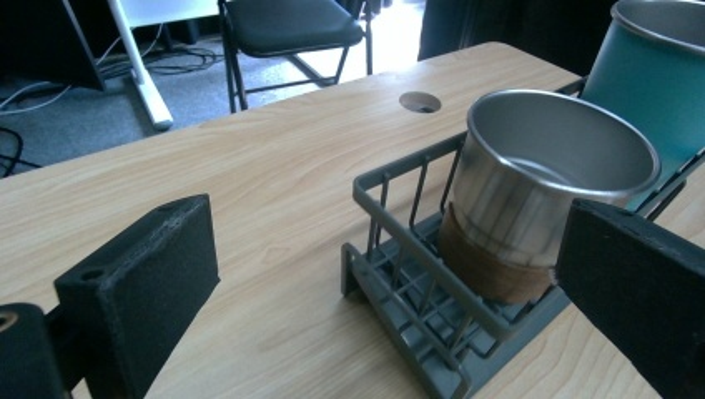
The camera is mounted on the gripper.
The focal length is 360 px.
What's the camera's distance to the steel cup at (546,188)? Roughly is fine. Roughly 5 in.
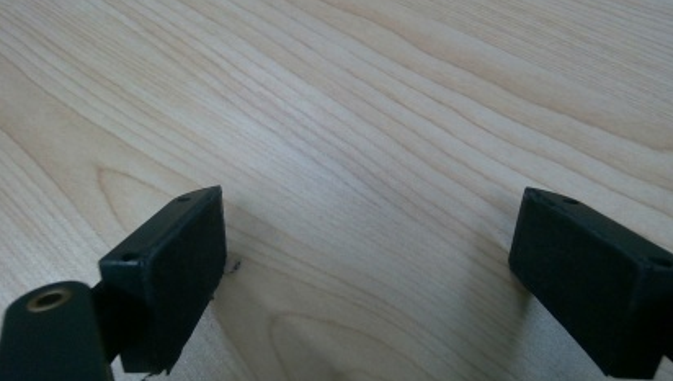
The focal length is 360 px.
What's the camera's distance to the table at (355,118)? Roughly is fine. Roughly 5 in.
